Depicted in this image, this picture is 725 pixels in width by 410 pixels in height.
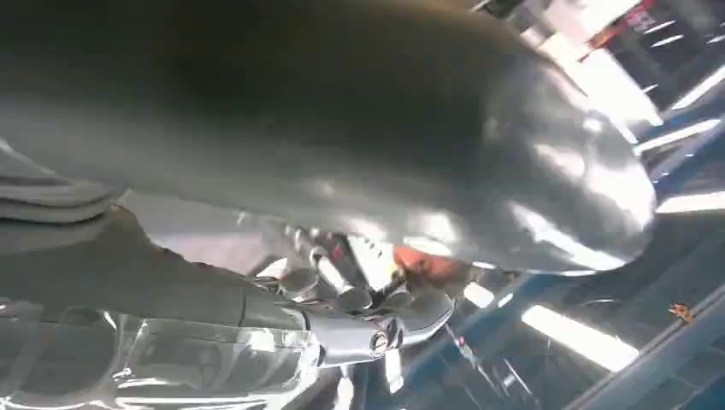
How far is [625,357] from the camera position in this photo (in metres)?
2.178

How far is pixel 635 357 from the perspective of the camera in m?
2.134

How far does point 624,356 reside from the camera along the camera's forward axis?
2181 mm

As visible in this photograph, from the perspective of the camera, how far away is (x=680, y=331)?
202.4cm
